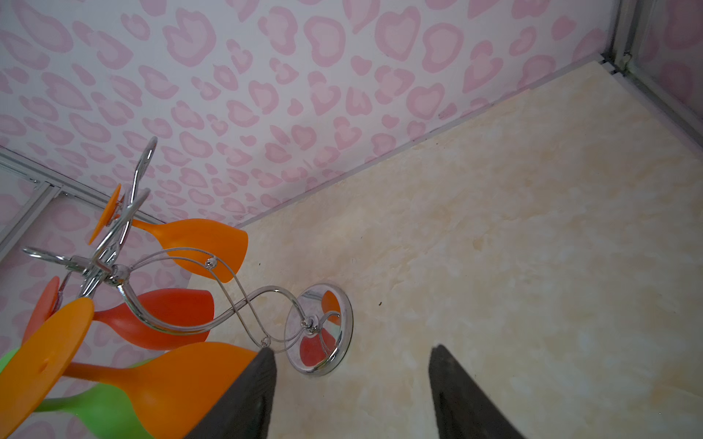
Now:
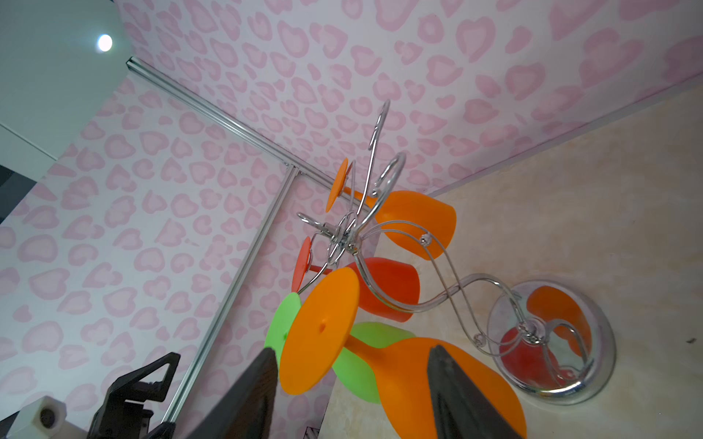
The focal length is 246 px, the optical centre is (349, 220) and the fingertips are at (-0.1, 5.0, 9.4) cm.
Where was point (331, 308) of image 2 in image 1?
[56, 346]
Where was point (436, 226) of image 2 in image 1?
[227, 250]
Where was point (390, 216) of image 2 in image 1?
[178, 244]
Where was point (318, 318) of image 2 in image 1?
[40, 358]
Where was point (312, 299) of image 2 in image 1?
[32, 342]
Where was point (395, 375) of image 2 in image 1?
[149, 386]
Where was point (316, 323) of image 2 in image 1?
[37, 364]
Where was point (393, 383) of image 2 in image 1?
[146, 393]
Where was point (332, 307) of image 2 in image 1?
[57, 345]
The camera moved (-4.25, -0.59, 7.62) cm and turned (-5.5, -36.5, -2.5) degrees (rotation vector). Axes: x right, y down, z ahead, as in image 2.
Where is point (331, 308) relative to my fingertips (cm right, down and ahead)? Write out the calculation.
Match in image 1: (56, 346)
Lens distortion: small
Without the rotation = (56, 346) rotated by (5.5, 36.5, 2.5) degrees = (291, 275)
Shift in x = 291 - 331 = -40 px
Pixels from centre = 291 - 349 = -58 px
Depth = (focal length * move right - pixels from centre * move ahead) / shift = (246 * (-4.25) - (-58) * 7.62) / (-40) = (-1045.5 - (-441.96)) / (-40) = -603.54 / (-40) = 15.1 cm
Right of the camera: about -1.1 cm
Down from the camera: about 5.1 cm
From the fingertips = (right, down, depth) - fingertips = (-1.1, 5.1, 15.1) - (-0.1, 5.0, 9.4) = (-1.0, 0.1, 5.7) cm
Would the fingertips close on that exact spot? no
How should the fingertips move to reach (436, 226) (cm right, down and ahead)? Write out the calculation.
Match in image 1: (227, 250)
Lens distortion: small
Without the rotation = (227, 250) rotated by (5.5, 36.5, 2.5) degrees = (393, 222)
Shift in x = 393 - 436 = -43 px
Pixels from centre = 393 - 349 = 44 px
Depth = (focal length * move right - pixels from centre * move ahead) / shift = (246 * (-4.25) - 44 * 7.62) / (-43) = (-1045.5 - 335.28) / (-43) = -1380.78 / (-43) = 32.1 cm
Right of the camera = (x - centre x) * depth / focal length = (436 - 349) * 32.1 / 246 = 11.4 cm
Down from the camera = (y - centre y) * depth / focal length = (226 - 220) * 32.1 / 246 = 0.8 cm
From the fingertips = (right, down, depth) - fingertips = (11.4, 0.8, 32.1) - (-0.1, 5.0, 9.4) = (11.5, -4.2, 22.7) cm
Would the fingertips close on that exact spot? no
